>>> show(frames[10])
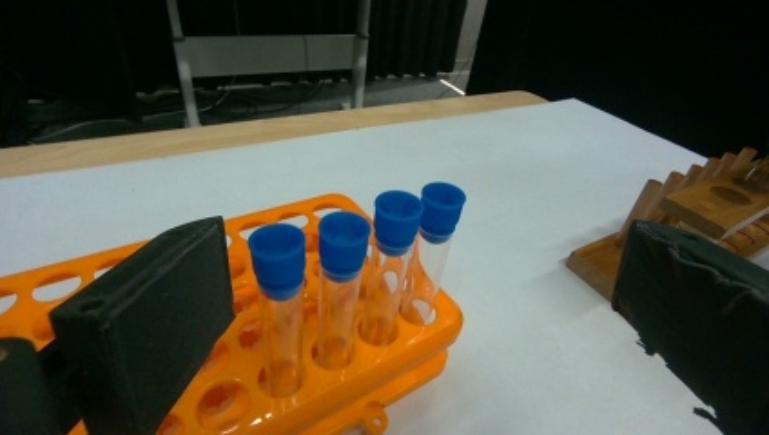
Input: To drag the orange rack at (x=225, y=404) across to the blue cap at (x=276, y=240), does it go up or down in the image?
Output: up
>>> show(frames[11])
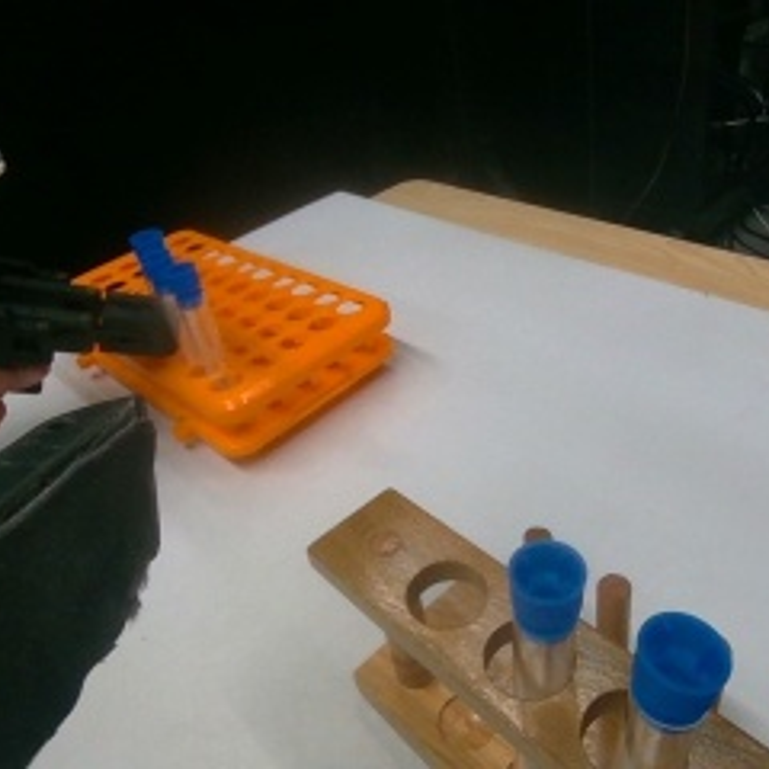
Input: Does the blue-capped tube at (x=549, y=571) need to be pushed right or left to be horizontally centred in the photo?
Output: left
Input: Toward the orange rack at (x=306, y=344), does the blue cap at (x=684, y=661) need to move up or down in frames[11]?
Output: up
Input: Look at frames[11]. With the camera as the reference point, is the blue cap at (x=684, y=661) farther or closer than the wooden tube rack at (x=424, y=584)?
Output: closer
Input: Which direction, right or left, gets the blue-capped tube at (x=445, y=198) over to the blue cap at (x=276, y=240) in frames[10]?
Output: left
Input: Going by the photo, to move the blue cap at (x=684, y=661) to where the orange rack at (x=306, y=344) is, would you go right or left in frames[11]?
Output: left
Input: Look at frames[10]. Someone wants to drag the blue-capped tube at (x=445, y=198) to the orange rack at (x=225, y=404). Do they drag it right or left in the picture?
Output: left
